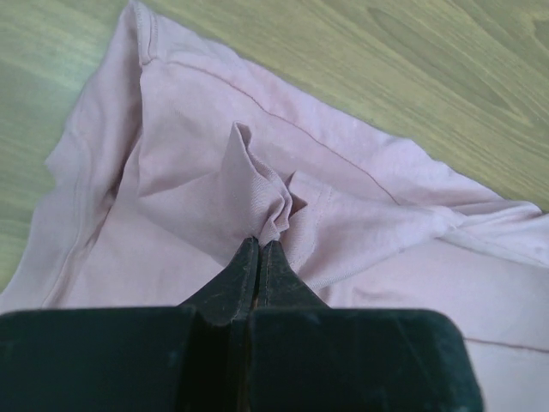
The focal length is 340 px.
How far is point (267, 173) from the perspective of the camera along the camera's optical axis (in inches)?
5.88

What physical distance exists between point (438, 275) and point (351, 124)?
156 mm

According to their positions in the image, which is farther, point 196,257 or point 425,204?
point 425,204

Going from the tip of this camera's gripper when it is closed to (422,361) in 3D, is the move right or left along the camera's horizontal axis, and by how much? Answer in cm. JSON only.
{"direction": "right", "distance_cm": 1.9}

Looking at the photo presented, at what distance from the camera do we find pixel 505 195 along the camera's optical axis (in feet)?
0.985

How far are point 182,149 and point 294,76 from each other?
0.091m

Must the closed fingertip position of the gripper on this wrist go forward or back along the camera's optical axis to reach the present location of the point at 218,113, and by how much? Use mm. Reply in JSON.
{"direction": "forward", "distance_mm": 59}

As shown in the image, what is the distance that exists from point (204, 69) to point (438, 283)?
10.05 inches

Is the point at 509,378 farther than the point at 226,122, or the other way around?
the point at 509,378

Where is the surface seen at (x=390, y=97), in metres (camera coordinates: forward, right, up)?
(0.252, 0.086, 0.085)

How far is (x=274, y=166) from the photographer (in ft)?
0.758

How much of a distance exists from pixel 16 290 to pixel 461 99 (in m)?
0.344

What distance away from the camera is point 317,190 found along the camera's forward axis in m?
0.234

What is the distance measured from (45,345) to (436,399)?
3.7 centimetres

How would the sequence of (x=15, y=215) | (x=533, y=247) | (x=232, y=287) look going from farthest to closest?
(x=533, y=247), (x=15, y=215), (x=232, y=287)

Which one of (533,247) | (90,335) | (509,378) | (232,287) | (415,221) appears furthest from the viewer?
(509,378)

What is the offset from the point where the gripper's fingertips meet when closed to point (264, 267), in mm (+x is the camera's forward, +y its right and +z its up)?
(-41, 2, -2)

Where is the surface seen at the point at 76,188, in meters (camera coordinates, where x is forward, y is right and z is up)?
(0.194, -0.117, 0.013)

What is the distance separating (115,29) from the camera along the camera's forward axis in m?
0.193

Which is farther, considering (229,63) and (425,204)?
(425,204)

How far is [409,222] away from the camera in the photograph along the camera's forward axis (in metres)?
0.243

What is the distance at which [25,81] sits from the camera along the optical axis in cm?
18.5

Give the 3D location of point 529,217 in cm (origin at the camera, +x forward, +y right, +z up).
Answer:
(29.5, 22.4, -0.6)

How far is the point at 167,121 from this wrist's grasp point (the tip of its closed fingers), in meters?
0.105

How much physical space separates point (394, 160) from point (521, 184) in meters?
0.144

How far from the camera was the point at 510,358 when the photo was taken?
337mm

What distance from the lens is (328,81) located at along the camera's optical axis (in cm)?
23.6
